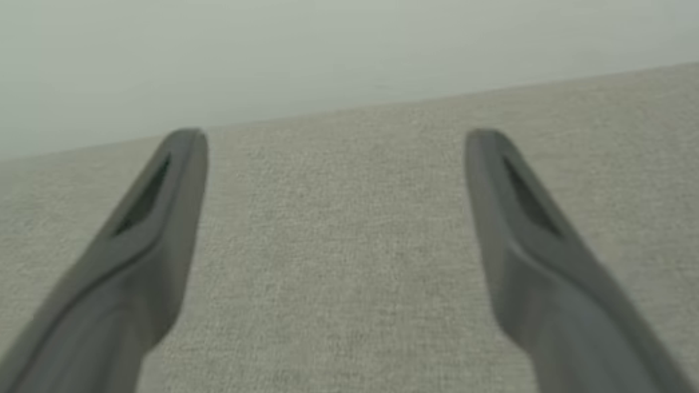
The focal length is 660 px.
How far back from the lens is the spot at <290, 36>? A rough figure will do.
Approximately 64 cm.
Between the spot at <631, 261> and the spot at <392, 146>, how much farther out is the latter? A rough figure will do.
Something like 13 cm.
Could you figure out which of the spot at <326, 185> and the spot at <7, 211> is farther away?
It would be the spot at <7, 211>.
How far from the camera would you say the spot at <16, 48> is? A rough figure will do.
Approximately 69 cm.
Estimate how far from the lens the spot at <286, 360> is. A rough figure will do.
It's roughly 30 cm from the lens.
